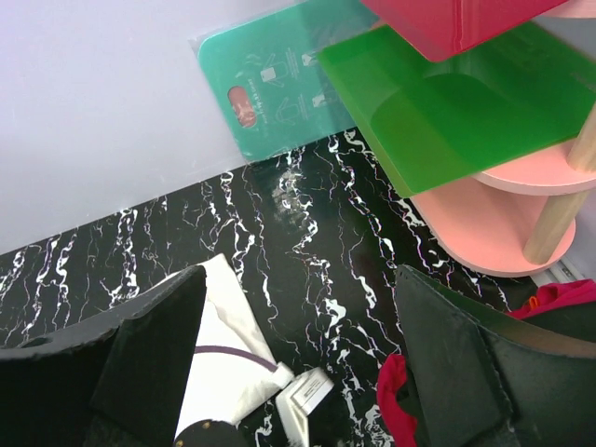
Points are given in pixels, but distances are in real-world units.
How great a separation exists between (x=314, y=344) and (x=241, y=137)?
39.0cm

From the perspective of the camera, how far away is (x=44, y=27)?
0.471 metres

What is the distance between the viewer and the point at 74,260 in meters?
0.689

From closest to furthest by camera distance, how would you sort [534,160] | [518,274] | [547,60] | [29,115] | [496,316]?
[496,316] < [534,160] < [547,60] < [518,274] < [29,115]

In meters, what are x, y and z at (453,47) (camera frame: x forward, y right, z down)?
(0.213, 0.090, -0.106)

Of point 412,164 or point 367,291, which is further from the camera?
point 367,291

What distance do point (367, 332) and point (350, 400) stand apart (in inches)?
3.45

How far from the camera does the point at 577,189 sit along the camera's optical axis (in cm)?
32.8

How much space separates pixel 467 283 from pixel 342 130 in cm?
38.0

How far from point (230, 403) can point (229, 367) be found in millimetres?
42

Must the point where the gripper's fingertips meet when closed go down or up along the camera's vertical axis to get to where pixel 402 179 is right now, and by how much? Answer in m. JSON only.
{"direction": "up", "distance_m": 0.067}

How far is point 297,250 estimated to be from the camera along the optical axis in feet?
1.919

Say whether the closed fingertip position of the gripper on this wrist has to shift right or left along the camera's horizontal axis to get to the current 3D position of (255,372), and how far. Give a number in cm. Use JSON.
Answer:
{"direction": "left", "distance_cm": 5.5}

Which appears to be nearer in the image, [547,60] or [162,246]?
[547,60]

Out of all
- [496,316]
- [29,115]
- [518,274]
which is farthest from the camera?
[29,115]

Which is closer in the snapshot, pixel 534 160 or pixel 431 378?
pixel 431 378

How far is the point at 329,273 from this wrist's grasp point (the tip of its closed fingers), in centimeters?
40.6

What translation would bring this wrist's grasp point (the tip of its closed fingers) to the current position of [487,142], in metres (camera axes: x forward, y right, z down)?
(0.216, 0.189, -0.105)

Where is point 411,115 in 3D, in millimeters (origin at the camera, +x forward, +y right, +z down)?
(413, 124, -127)

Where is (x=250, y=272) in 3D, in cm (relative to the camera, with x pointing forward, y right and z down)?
(58.2, -8.1, 7.1)

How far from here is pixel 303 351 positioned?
490mm

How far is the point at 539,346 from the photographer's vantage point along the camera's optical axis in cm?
6.9

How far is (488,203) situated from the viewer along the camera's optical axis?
1.710 feet

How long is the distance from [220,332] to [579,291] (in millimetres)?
417

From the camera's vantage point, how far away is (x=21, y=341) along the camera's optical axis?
607 millimetres

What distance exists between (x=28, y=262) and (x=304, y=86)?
0.636 metres

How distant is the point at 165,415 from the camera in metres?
0.107
